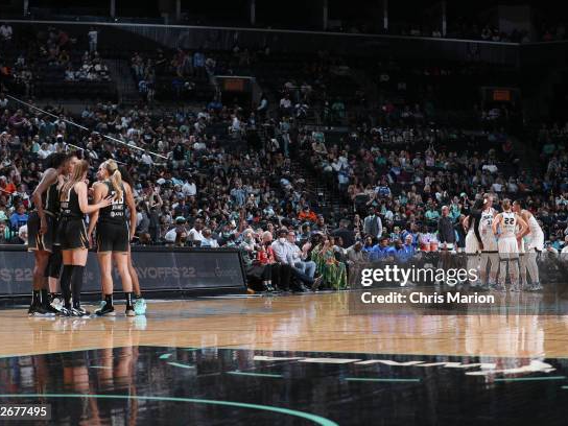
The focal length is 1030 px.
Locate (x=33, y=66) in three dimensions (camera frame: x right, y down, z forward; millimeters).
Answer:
(-8733, -5123, 36156)

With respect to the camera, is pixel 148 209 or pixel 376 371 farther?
pixel 148 209

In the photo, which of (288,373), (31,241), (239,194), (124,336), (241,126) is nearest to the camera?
(288,373)

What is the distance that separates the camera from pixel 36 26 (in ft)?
131

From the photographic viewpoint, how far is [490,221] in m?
20.5

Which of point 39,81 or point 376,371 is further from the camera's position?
point 39,81

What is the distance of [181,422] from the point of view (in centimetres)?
509

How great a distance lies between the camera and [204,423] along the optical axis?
16.6ft

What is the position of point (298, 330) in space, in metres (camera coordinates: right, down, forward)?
(0.15, 1.26, 11.06)

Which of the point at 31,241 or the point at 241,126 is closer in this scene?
the point at 31,241

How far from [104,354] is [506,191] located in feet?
97.7

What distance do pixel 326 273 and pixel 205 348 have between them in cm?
1514

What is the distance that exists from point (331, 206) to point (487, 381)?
26.6 metres

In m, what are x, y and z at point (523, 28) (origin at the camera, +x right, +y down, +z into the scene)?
(11.13, -8.56, 47.92)

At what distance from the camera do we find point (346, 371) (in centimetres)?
714

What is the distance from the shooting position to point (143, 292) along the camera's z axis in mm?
18690

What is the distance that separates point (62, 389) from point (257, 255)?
54.2 feet

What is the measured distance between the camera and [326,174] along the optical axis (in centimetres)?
3421

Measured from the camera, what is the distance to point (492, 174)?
37.4 metres

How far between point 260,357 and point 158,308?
7.61 metres

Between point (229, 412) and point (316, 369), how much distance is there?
1.97 m

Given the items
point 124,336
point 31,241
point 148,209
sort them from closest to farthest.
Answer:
point 124,336 → point 31,241 → point 148,209

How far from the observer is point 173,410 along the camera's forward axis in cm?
545
